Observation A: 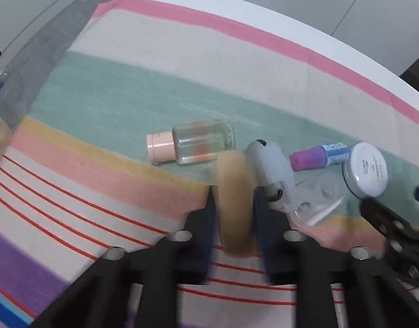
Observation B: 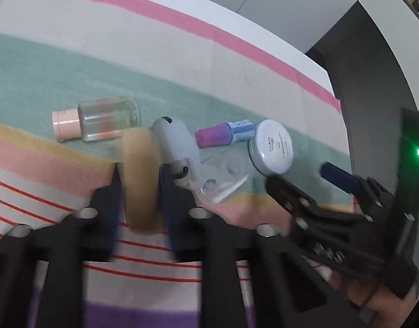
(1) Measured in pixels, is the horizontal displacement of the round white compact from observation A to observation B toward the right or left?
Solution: left
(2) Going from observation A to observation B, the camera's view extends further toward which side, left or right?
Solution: right
